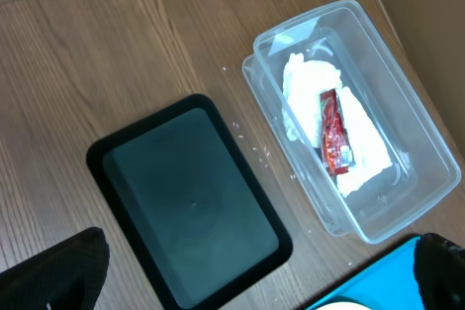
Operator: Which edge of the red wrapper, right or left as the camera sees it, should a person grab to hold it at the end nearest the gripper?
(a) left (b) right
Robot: (a) left
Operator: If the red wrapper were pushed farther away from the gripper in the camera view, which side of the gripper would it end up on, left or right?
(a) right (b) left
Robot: (a) right
